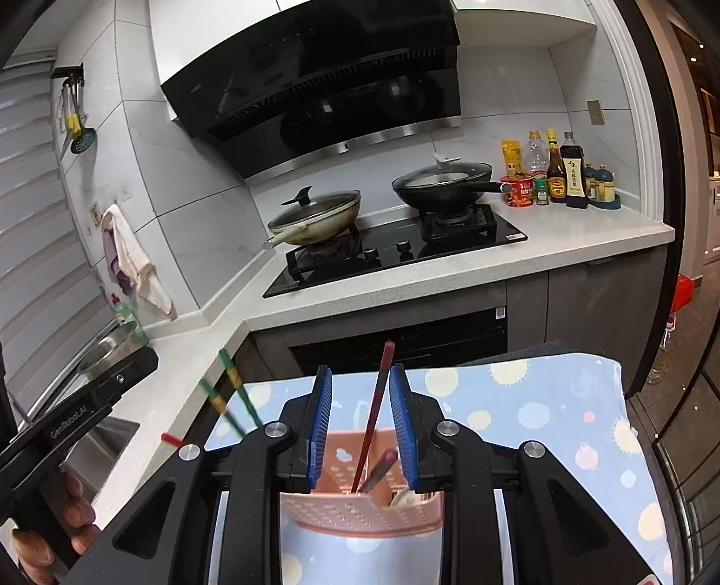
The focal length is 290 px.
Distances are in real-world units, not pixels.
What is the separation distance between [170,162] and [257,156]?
1.211 feet

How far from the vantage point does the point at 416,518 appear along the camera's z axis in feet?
0.69

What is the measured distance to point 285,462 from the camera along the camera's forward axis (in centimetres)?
6.7

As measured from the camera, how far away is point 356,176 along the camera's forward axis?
3.575 ft

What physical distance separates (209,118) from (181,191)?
25.7 cm

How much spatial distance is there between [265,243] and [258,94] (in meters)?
0.64

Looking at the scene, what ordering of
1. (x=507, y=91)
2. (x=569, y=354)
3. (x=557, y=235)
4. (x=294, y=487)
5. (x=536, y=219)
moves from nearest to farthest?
1. (x=294, y=487)
2. (x=569, y=354)
3. (x=557, y=235)
4. (x=536, y=219)
5. (x=507, y=91)

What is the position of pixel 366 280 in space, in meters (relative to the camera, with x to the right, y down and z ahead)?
(0.016, -0.030, 0.714)

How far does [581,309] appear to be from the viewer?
2.032 ft

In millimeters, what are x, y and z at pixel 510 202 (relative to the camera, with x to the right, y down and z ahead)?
(550, -334, 917)

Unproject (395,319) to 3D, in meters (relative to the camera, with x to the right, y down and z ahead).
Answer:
(0.086, 0.064, 0.689)

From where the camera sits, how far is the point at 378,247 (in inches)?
35.03

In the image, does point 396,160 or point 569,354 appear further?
point 396,160

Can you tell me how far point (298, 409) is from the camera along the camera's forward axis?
9.0 centimetres

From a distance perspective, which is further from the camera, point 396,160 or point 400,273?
point 396,160

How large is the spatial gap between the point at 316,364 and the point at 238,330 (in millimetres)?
238

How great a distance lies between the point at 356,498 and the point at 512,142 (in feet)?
3.93

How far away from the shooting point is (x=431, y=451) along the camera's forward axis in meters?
0.07

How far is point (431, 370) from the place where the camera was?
0.43 meters

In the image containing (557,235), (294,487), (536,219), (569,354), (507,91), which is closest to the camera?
(294,487)

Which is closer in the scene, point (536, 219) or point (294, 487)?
point (294, 487)

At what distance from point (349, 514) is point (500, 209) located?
102.2 centimetres

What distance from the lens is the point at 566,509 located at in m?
0.04
